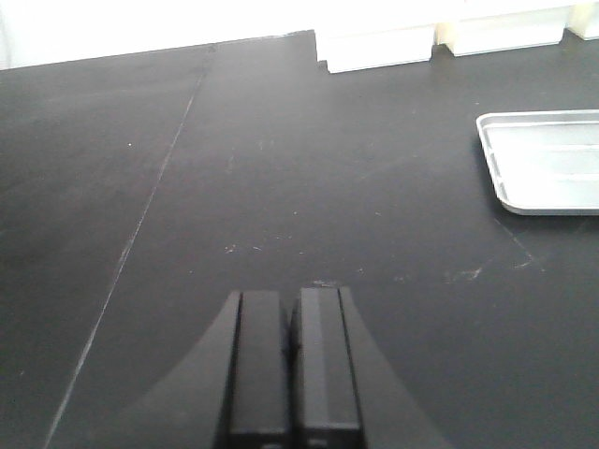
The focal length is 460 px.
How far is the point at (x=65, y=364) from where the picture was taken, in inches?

11.1 inches

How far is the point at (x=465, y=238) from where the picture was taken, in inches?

12.7 inches

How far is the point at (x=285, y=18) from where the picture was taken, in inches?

29.8 inches

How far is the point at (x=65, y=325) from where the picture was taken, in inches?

12.1 inches

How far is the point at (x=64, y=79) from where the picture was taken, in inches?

28.8 inches

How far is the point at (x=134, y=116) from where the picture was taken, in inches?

22.7 inches

